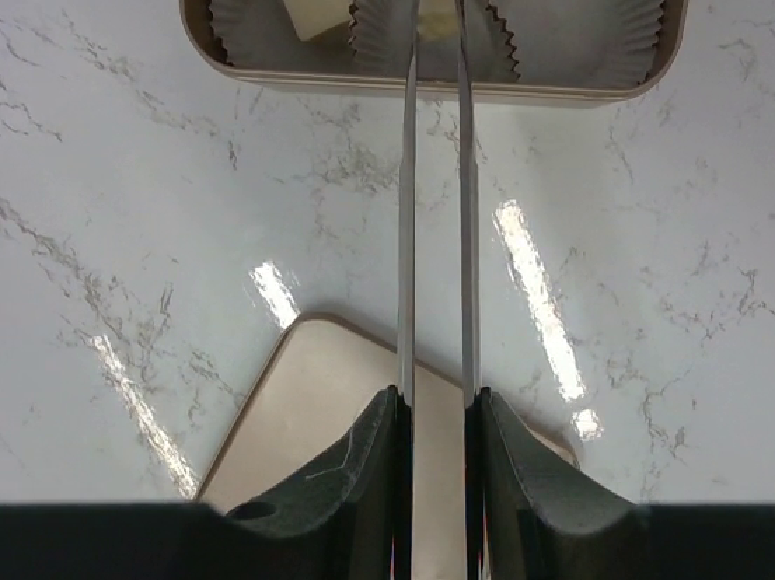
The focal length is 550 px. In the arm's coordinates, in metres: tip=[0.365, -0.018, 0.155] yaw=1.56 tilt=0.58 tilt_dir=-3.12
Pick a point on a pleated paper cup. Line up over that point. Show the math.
Pleated paper cup: pixel (575, 23)
Where the gripper would land: (447, 288)
Error right in the picture ≈ 0.058 m
Error up in the picture ≈ 0.123 m
Picture right, in the arm's axes = (cos(yaw), sin(yaw)) = (cos(1.56), sin(1.56)) = (0.011, 1.000)
Picture up, in the arm's axes = (-sin(yaw), cos(yaw)) = (-1.000, 0.011)
Move = error right × picture right + error up × picture up = 0.058 × (0.011, 1.000) + 0.123 × (-1.000, 0.011) = (-0.122, 0.059) m
New position = tip + move = (0.365, -0.018) + (-0.122, 0.059) = (0.243, 0.041) m
Length of the move = √((-0.122)² + 0.059²) = 0.136 m
Lined up before moving (within 0.02 m)? 0.136 ≥ 0.02, so no
